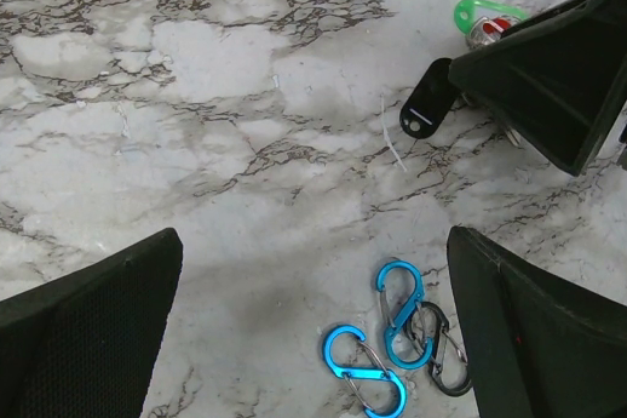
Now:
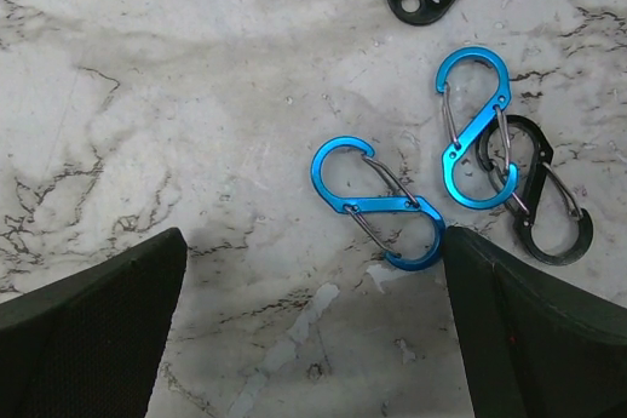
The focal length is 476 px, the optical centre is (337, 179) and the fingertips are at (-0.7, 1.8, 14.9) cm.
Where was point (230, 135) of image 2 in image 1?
[237, 333]
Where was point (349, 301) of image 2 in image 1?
out of view
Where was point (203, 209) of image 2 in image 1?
[220, 391]
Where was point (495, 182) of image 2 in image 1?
[417, 347]
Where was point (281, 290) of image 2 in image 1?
out of view
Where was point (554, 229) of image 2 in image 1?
[452, 370]
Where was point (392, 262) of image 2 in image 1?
[369, 415]
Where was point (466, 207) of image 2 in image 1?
[402, 368]
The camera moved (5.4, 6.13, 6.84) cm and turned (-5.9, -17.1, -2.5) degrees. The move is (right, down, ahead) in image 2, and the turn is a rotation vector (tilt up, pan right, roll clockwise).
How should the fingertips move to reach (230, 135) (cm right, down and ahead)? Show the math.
Match in image 1: (237, 333)
Lens distortion: small
With the camera's turn undone = (237, 333) rotated by (5.9, 17.1, 2.5) degrees = (376, 277)
Shift in x = 376 - 230 = 146 px
Pixels from centre = 376 - 337 = 39 px
Depth = (focal length · move right - pixels from centre · move ahead) / shift = (476 · 5.4 - 39 · 6.84) / 146 = (2570.4 - 266.76) / 146 = 2303.64 / 146 = 15.8 cm
Right of the camera = (x - centre x) · depth / focal length = (230 - 337) · 15.8 / 476 = -3.6 cm
Down from the camera = (y - centre y) · depth / focal length = (135 - 179) · 15.8 / 476 = -1.5 cm
Offset = (right, down, depth) - fingertips = (-3.6, -1.5, 15.8) - (-0.7, 1.8, 14.9) = (-2.9, -3.3, 0.9) cm
Is that point where the fingertips would close? no
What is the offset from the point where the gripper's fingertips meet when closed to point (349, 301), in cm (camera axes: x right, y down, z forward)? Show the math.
Match in image 1: out of view, so can't triangulate
Depth ≈ 15.4 cm
Right of the camera = (x - centre x) · depth / focal length = (349 - 337) · 15.4 / 476 = 0.4 cm
Down from the camera = (y - centre y) · depth / focal length = (301 - 179) · 15.4 / 476 = 3.9 cm
Offset = (right, down, depth) - fingertips = (0.4, 3.9, 15.4) - (-0.7, 1.8, 14.9) = (1.1, 2.1, 0.5) cm
Is that point where the fingertips would close? maybe
